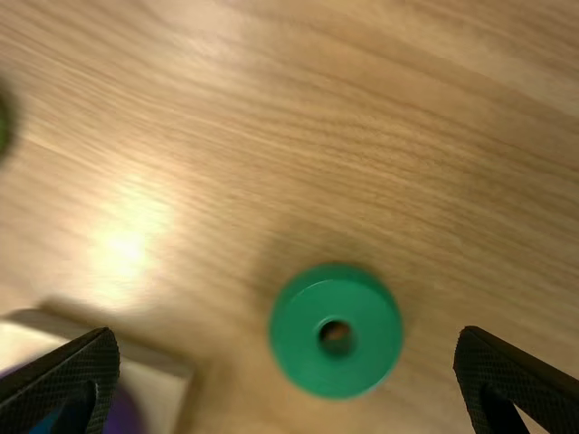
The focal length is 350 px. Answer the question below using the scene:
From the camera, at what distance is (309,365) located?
0.144 metres

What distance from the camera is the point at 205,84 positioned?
15.8cm

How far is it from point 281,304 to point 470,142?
4.34 inches

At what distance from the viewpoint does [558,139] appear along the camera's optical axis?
0.510 ft

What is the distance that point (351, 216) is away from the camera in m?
0.160

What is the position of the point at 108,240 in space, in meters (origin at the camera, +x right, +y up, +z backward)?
(-0.082, -0.011, -0.164)

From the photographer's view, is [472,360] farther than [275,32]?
No

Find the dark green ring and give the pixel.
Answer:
[298, 357]

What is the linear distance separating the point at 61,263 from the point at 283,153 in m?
0.117

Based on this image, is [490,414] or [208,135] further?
[208,135]

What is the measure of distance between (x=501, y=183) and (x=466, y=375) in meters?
0.103

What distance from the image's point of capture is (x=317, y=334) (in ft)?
0.475

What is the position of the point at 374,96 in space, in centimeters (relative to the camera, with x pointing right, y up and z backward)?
(4.0, 5.5, -15.6)

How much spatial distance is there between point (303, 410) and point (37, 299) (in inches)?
5.41

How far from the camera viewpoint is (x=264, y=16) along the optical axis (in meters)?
0.155

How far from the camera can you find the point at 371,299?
0.467 ft

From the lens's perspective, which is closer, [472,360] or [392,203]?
[472,360]

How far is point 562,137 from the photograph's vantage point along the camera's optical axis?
155 mm
